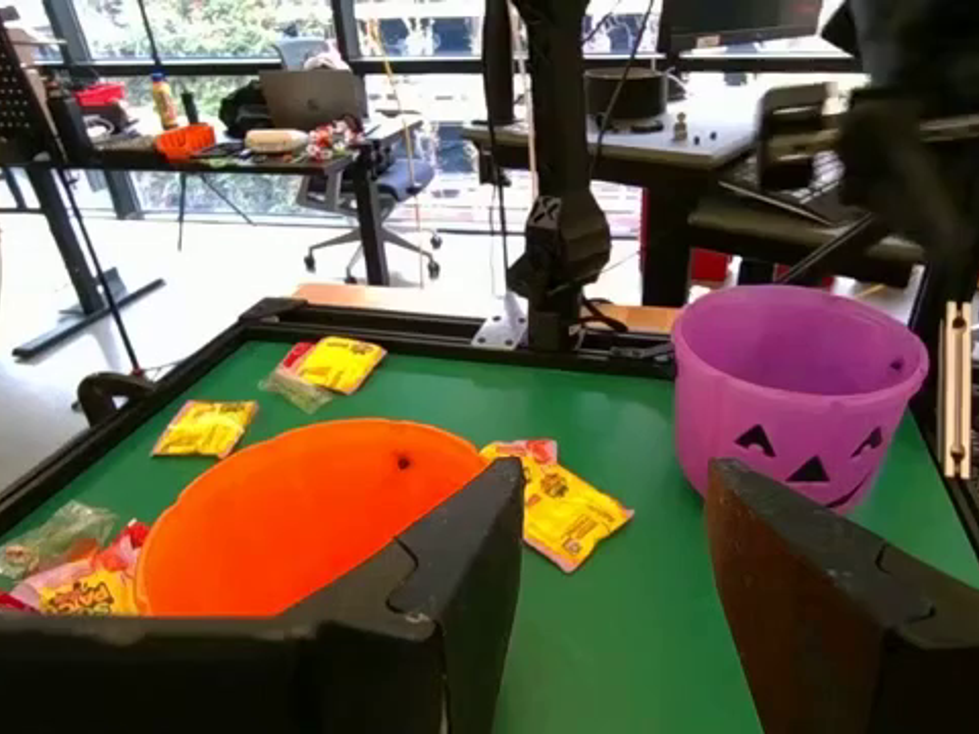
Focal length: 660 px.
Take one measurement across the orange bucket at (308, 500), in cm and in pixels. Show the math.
Physical size ≈ 16.7 cm
Edge pixels: (139, 605), (432, 427)
Size in pixels = √((432 - 139)² + (605 - 427)²) = 343 px
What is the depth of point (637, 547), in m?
0.480
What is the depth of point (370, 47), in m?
3.157
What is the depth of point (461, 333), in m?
0.762
